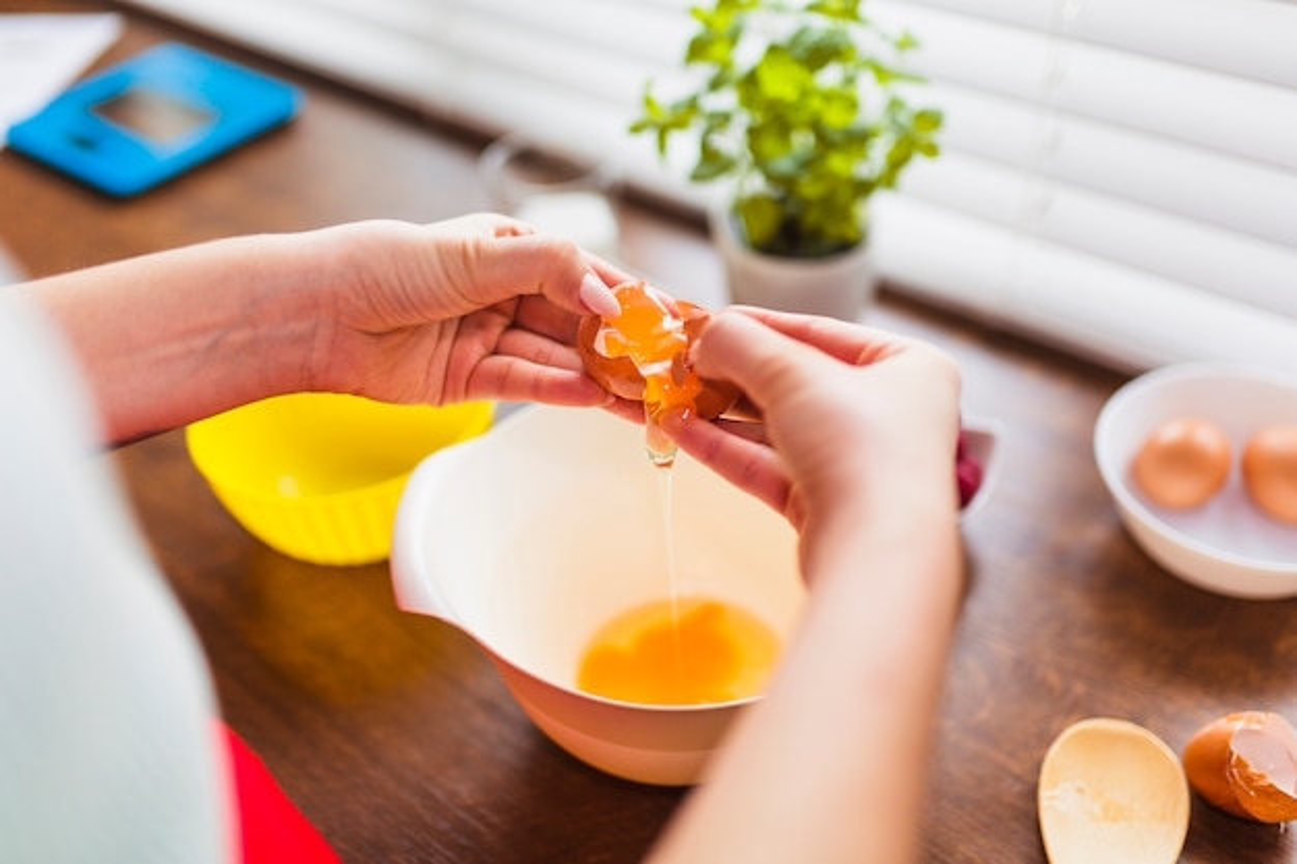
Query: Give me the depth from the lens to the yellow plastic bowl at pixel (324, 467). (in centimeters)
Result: 102.7 cm
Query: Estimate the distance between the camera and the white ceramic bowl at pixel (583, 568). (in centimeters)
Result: 96.8 cm
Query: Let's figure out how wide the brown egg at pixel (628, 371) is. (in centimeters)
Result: 4.7 cm
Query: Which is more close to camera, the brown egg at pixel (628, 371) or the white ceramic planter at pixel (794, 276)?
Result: the brown egg
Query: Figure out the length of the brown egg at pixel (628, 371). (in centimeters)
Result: 7.7 cm
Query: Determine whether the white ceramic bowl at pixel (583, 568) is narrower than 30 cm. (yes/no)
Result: yes
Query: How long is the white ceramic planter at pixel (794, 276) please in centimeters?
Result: 8.4 cm
